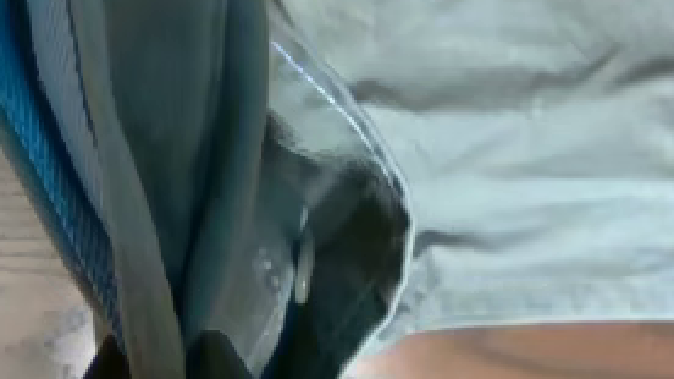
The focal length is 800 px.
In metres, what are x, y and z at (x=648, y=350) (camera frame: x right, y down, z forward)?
(0.150, 0.078, 0.447)

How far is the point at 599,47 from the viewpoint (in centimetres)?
39.6

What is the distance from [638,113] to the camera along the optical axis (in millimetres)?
408

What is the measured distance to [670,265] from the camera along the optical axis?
0.436m

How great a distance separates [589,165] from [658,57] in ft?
0.194

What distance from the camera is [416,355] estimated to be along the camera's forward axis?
1.368 ft

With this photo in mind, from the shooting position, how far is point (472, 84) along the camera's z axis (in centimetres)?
38.4

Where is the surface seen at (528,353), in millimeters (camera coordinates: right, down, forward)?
(90, 79, 431)

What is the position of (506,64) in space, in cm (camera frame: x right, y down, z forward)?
(7.6, -5.9, 38.7)

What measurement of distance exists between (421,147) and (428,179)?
1.6 centimetres

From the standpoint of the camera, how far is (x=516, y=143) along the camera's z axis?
0.396 metres

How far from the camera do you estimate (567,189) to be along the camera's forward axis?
1.346 ft

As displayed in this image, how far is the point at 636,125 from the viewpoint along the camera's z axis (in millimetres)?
410

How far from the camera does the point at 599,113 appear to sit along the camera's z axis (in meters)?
0.403
